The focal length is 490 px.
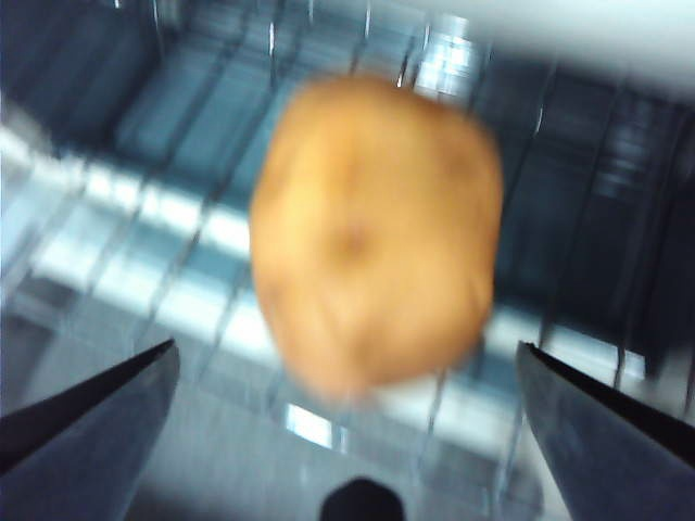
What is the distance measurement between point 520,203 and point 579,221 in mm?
26

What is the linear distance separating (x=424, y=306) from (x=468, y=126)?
1.87 inches

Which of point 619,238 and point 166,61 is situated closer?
point 619,238

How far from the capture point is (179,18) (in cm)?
25.2

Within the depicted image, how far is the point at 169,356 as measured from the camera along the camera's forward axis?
0.338ft

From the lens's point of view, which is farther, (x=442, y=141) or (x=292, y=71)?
(x=292, y=71)

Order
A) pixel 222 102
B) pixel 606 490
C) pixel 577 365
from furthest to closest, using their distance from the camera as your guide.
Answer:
1. pixel 222 102
2. pixel 577 365
3. pixel 606 490

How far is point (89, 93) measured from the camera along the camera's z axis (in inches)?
8.52

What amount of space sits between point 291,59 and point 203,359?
15.4cm

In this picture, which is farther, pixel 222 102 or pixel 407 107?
pixel 222 102

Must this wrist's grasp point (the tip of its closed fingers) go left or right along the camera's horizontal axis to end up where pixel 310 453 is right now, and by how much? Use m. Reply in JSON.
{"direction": "left", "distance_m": 0.020}

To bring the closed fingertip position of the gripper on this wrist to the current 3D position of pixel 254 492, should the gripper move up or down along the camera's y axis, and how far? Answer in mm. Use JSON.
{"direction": "down", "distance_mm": 74}

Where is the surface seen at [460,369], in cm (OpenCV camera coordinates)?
(4.3, 4.5, 19.9)

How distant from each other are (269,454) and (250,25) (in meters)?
0.209

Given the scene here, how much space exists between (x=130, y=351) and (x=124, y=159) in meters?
0.091

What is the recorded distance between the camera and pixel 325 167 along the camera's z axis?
11.1 cm

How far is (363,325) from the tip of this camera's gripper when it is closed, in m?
0.033

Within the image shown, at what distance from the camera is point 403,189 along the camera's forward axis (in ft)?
0.356

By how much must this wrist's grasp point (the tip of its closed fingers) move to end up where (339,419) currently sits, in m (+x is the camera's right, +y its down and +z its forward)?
(-0.007, 0.046, 0.085)

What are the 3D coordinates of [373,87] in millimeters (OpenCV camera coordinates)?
(4, -42, 120)

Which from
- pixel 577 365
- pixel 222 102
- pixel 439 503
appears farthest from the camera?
pixel 222 102

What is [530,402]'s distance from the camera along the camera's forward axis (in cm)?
10.0

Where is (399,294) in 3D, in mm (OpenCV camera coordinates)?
(9, 8, 105)

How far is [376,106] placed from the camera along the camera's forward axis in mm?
116

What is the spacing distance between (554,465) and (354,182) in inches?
2.66

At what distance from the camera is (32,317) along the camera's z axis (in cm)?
24.0

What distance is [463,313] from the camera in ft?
0.355
